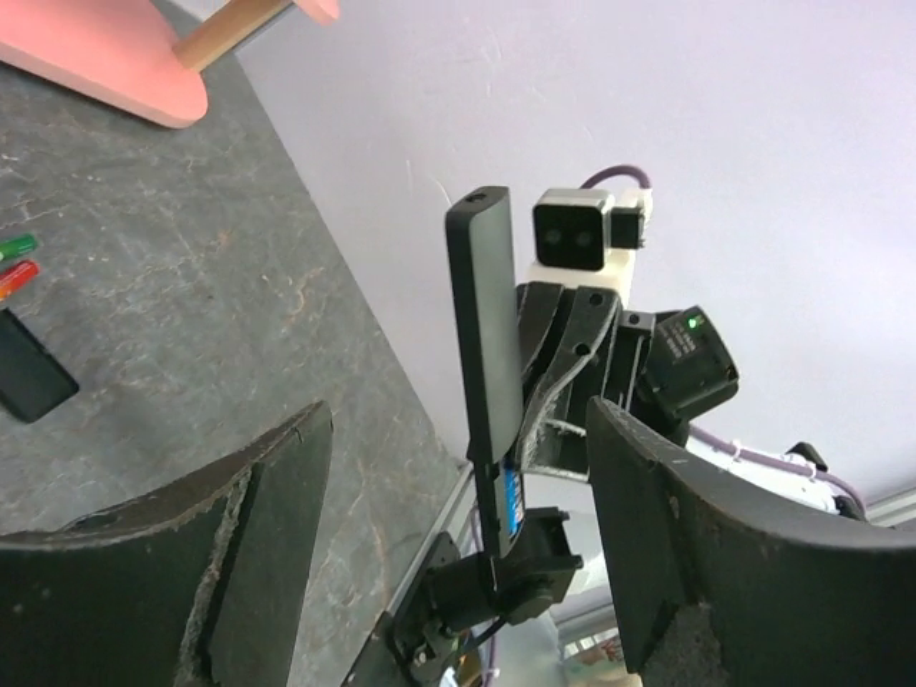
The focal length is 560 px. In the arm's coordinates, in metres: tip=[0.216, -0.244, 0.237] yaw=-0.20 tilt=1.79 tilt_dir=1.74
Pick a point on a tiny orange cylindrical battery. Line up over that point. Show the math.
Tiny orange cylindrical battery: pixel (15, 278)
Going straight down, the gripper lands: left of the image
Gap right in the image ≈ -0.117 m (measured parallel to the ground, though from here the point appears right of the landing spot)
Gap up in the image ≈ 0.165 m
Image right, in the arm's axes = (cos(yaw), sin(yaw)) = (cos(-0.20), sin(-0.20)) = (0.980, -0.199)
Image up, in the arm's axes = (-sin(yaw), cos(yaw)) = (0.199, 0.980)
Move = gap right × image right + gap up × image up = -0.117 × (0.980, -0.199) + 0.165 × (0.199, 0.980) = (-0.082, 0.185) m
Target = tip + move = (0.216, -0.244) + (-0.082, 0.185) = (0.134, -0.059) m
Distance to move = √((-0.082)² + 0.185²) = 0.202 m
Lined up before moving (within 0.02 m)? 0.202 ≥ 0.02, so no
